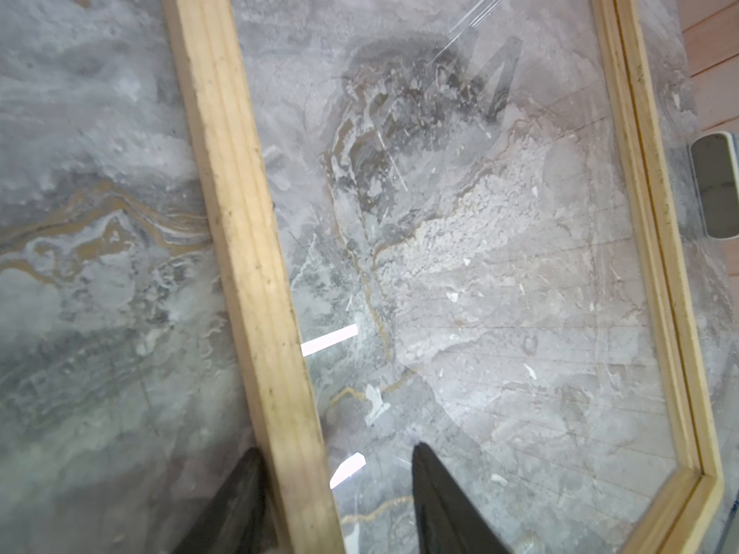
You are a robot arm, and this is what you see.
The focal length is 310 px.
Q: Please identify which of the spot at pixel <659, 514> and the spot at pixel <494, 411> is nearest the camera.
A: the spot at pixel <494, 411>
Q: Please identify which of the spot at pixel <105, 275> and the spot at pixel <260, 53> is nearest the camera.
A: the spot at pixel <105, 275>
Q: Find out if the spot at pixel <177, 184> is farther than 200 millimetres from the camera
Reply YES or NO.
A: NO
Q: The spot at pixel <58, 183> — depth? Roughly is fine. Spell it out.
A: seventy-three millimetres
Q: Quick check: how far is the spot at pixel <260, 53> from the spot at pixel <68, 328>? Roughly is fine. Spell it out.
A: one hundred two millimetres
Q: The spot at pixel <58, 183> from the spot at pixel <105, 275>, distance? Roughly is fine. Spell it out.
A: twenty-five millimetres
Q: Let me know the depth of the spot at pixel <68, 328>. Roughly is fine. Spell it out.
A: seventy-one millimetres
Q: How far from the spot at pixel <177, 184> is the spot at pixel <659, 514>? Roughly is fine. Spell it out.
A: three hundred fifty-five millimetres
